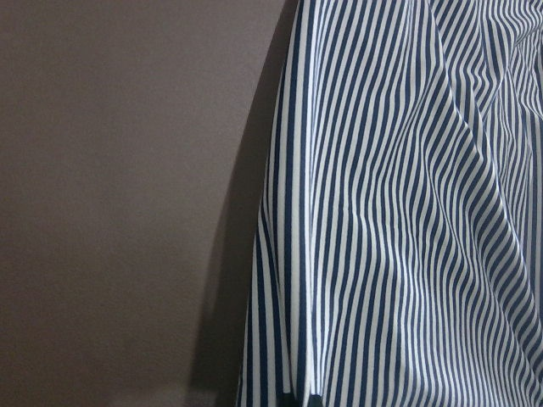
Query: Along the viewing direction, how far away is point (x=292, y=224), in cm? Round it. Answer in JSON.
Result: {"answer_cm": 16}
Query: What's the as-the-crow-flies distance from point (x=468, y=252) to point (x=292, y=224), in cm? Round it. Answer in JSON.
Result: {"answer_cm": 15}
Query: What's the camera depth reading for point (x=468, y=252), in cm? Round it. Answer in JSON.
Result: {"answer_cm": 25}
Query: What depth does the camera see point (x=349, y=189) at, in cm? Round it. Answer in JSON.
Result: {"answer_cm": 21}
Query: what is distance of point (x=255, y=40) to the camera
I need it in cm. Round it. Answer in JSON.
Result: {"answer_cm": 20}
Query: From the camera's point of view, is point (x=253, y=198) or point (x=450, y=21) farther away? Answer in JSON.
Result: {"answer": "point (x=450, y=21)"}
